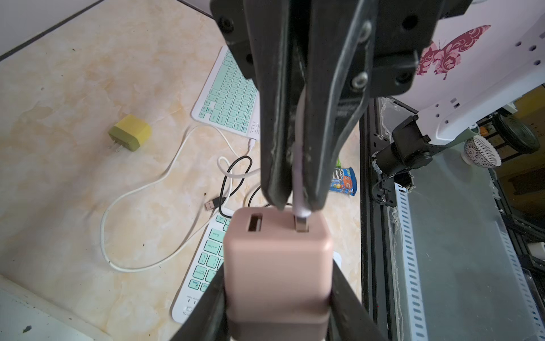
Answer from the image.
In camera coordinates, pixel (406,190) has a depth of 493 mm.
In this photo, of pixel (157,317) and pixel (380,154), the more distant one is pixel (380,154).
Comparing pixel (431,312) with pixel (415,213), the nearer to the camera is pixel (431,312).
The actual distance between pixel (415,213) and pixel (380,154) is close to 166 mm.
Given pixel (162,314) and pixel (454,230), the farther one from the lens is pixel (454,230).
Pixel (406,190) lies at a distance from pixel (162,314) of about 558 mm.
